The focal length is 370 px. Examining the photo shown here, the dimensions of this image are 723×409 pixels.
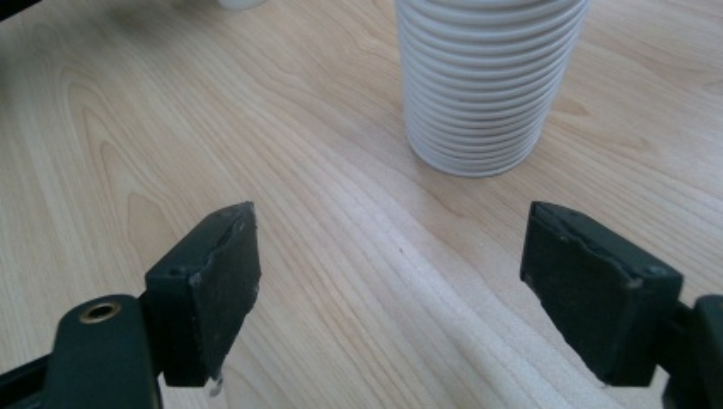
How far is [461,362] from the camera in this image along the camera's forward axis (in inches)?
5.85

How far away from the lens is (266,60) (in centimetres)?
27.0

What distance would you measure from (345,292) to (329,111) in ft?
0.383

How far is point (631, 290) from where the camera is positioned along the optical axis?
0.208 feet

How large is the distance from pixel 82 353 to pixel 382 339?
12.1 cm

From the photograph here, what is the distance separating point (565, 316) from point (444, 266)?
8.9cm

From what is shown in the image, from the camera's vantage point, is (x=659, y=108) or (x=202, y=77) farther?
(x=202, y=77)

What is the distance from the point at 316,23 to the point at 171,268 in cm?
26.5

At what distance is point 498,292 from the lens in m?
0.160

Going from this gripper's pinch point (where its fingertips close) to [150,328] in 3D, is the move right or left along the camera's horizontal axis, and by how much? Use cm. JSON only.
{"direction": "left", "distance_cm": 4.6}

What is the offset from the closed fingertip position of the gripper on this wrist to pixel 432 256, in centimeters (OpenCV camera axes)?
(2.5, 1.8, 6.1)

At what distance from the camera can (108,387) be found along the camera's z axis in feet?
0.162

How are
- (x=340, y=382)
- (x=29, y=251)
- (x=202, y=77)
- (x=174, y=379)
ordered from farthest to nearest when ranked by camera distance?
(x=202, y=77), (x=29, y=251), (x=340, y=382), (x=174, y=379)

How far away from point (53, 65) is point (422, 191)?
0.337 meters

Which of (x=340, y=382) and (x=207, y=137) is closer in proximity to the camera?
(x=340, y=382)

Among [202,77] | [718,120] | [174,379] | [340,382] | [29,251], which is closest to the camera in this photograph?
[174,379]

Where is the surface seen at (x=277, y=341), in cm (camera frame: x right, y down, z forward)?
(-3.7, 6.1, 16.5)

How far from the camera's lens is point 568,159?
188 mm

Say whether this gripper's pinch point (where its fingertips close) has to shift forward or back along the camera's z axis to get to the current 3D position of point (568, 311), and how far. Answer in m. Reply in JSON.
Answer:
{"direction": "back", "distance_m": 0.033}

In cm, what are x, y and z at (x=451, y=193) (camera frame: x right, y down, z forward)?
(4.6, -0.5, 18.9)

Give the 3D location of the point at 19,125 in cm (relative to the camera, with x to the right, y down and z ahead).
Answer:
(-25.8, -6.0, 27.9)

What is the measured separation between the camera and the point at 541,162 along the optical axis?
190mm

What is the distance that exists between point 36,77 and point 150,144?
6.37 inches

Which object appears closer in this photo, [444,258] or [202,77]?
[444,258]

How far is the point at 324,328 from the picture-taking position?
165 mm

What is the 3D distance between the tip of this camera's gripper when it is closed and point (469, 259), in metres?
0.073

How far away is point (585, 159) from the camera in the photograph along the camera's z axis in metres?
0.186
